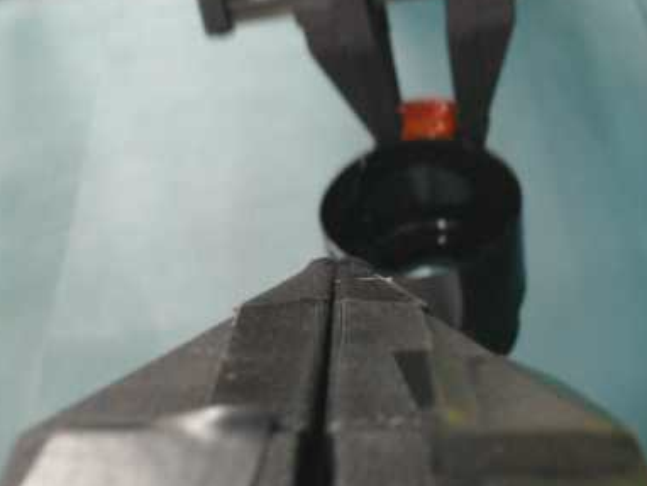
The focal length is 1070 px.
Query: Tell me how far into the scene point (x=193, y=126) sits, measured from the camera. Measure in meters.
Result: 0.626 meters
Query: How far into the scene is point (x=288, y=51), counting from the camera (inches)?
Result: 26.3 inches
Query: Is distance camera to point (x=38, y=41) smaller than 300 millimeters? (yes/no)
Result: no
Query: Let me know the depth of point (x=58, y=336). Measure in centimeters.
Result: 51.6 centimeters
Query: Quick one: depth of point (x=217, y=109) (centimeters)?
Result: 63.6 centimeters
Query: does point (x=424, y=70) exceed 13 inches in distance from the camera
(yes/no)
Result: yes
